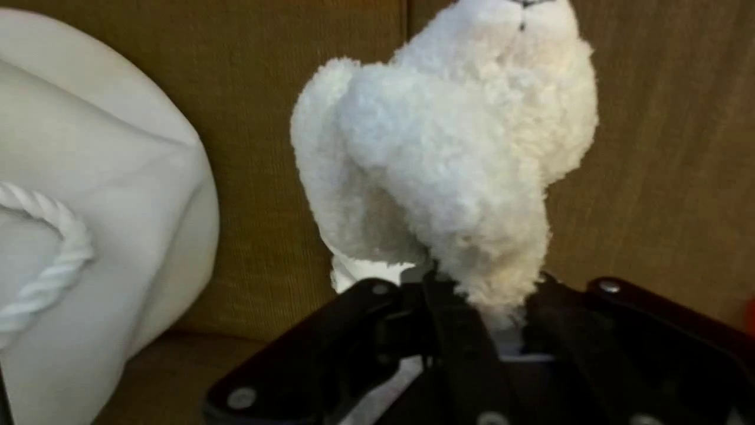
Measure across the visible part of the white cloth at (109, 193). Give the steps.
Real span ~ 29.2 cm
Edge pixels: (109, 48), (109, 397)
Apparent span = 397 - 48 = 349 px
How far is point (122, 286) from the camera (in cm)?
29.9
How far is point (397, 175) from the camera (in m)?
0.117
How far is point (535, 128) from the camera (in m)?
0.120
